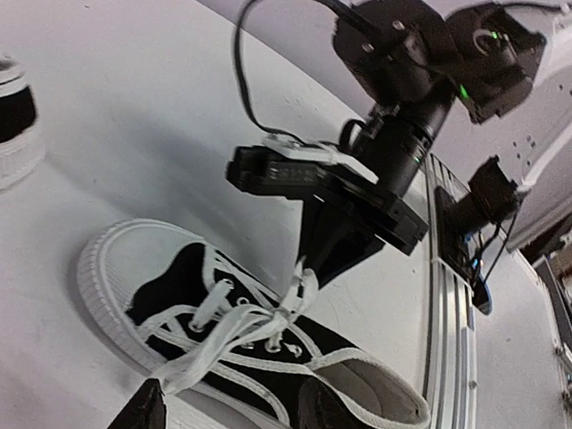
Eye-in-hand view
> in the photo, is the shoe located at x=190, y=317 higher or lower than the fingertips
Higher.
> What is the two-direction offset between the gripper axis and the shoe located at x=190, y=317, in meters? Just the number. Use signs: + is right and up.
[-0.026, -0.046]
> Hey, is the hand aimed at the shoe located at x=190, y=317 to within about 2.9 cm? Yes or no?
No.
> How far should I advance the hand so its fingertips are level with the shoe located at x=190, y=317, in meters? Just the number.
0.083
